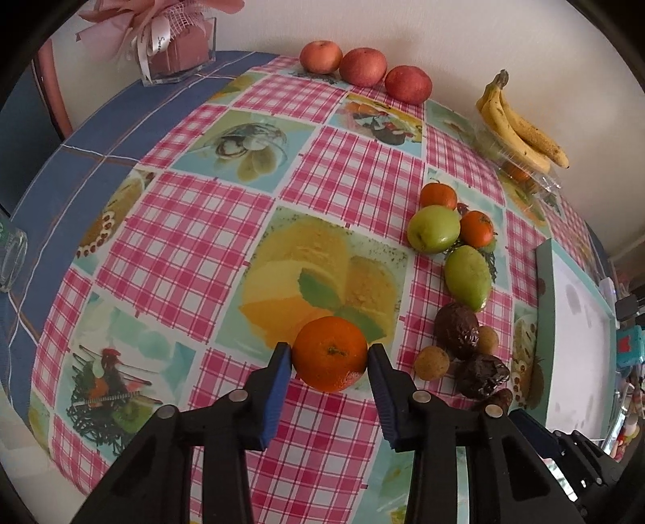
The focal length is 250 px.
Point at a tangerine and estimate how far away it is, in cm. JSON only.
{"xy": [330, 348], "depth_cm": 11.5}
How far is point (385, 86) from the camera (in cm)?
30.3
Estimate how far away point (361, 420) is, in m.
0.14
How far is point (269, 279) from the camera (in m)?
0.17
